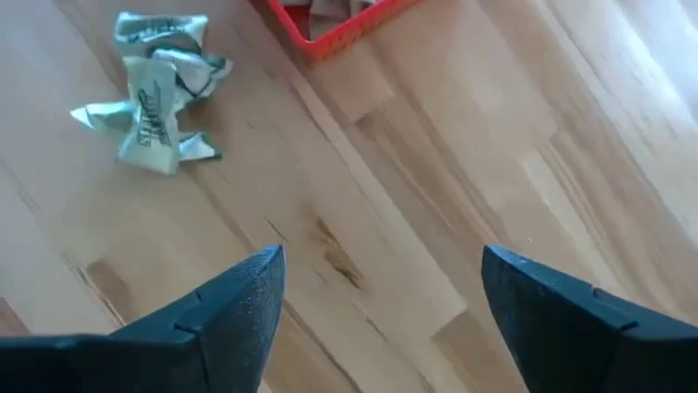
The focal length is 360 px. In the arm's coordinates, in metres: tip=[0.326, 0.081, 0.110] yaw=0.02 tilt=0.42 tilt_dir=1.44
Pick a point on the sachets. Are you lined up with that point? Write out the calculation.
Sachets: at (153, 104)
Going straight down, the gripper lands at: (358, 236)
Gap right in the picture ≈ -0.116 m
Gap up in the picture ≈ 0.073 m
Picture right, in the arm's axes = (cos(yaw), sin(yaw)) = (cos(0.02), sin(0.02)) = (1.000, 0.020)
Picture up, in the arm's axes = (-sin(yaw), cos(yaw)) = (-0.020, 1.000)
Move = gap right × picture right + gap up × picture up = -0.116 × (1.000, 0.020) + 0.073 × (-0.020, 1.000) = (-0.117, 0.071) m
New position = tip + move = (0.326, 0.081) + (-0.117, 0.071) = (0.209, 0.152) m
Distance to move = √((-0.117)² + 0.071²) = 0.137 m
Lined up (within 0.02 m)? 0.137 ≥ 0.02, so no
